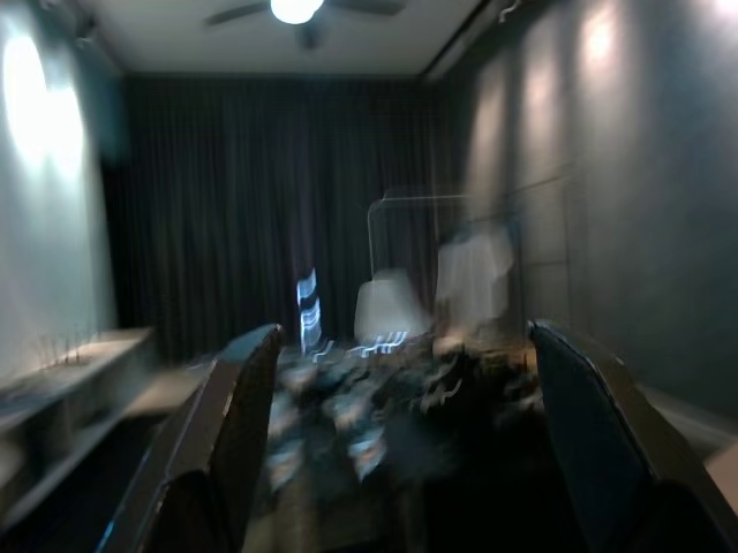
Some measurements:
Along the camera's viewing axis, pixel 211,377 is 8 centimetres out.
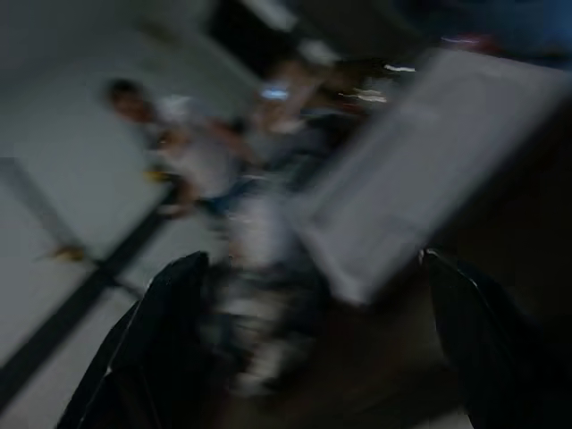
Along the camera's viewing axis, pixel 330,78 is 93 centimetres out.
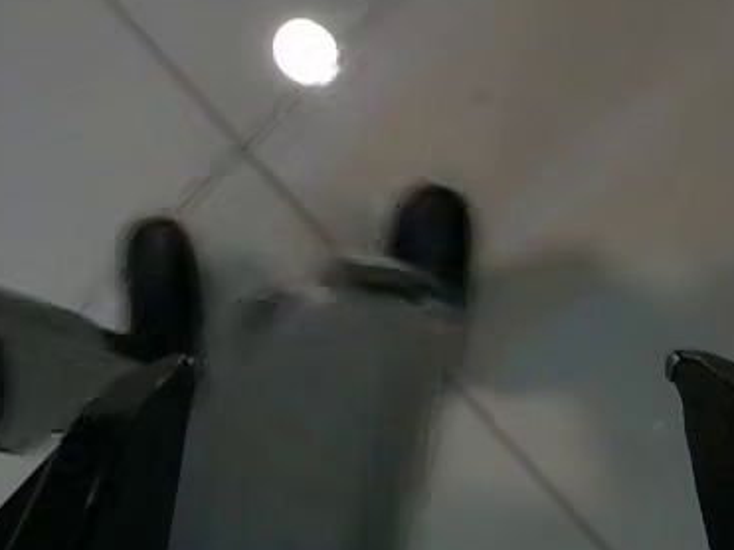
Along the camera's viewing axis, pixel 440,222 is 61 centimetres out.
